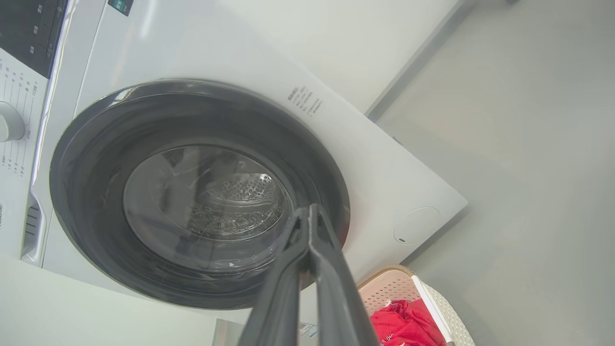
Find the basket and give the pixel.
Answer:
(392, 293)

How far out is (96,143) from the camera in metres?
0.31

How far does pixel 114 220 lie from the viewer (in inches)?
15.31

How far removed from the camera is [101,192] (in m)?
0.36
